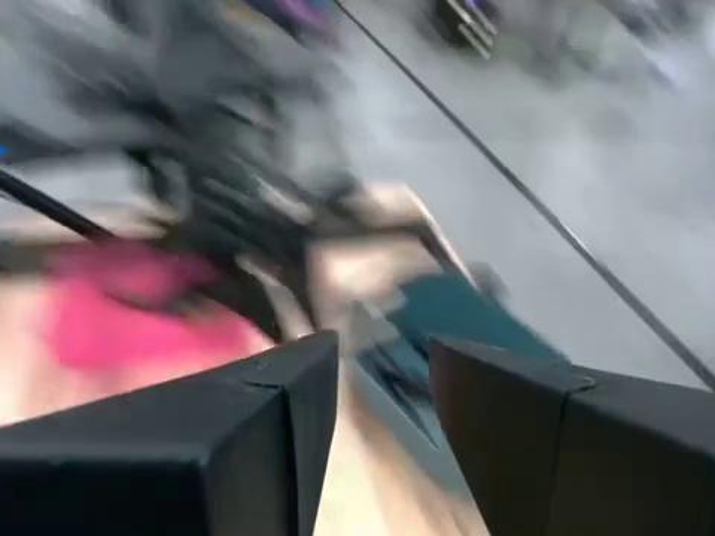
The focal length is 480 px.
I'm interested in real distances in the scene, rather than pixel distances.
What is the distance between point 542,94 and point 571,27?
986 millimetres

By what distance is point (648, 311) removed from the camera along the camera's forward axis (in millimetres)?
2248

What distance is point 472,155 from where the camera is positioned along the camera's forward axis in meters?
3.31

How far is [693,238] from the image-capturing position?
276.9cm

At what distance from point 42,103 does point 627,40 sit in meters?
5.35

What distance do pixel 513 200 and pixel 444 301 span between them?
2.42 meters

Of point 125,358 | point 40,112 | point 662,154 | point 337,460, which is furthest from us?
point 662,154

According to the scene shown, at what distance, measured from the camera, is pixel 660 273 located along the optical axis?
248.7 cm

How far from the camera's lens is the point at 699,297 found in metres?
2.37

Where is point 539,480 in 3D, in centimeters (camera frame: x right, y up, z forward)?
(2.6, -3.0, 6.9)

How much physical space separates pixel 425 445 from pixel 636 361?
1846 millimetres

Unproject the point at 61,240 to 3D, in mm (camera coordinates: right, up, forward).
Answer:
(-482, 45, 771)

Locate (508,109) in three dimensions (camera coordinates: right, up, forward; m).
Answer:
(1.237, 1.301, 3.987)

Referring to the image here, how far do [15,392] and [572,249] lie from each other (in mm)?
2533

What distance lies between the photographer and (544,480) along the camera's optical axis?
0.221ft

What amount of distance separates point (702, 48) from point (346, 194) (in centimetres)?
643.6

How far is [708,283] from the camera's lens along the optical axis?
245.3cm

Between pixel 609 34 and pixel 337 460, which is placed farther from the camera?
pixel 609 34

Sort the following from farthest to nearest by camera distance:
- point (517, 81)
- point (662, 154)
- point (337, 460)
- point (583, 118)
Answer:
point (517, 81), point (583, 118), point (662, 154), point (337, 460)

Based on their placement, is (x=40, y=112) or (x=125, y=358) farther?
(x=40, y=112)

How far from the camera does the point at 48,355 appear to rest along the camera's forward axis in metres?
0.62

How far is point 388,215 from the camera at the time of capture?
36.63 inches

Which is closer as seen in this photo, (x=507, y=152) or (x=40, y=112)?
(x=40, y=112)
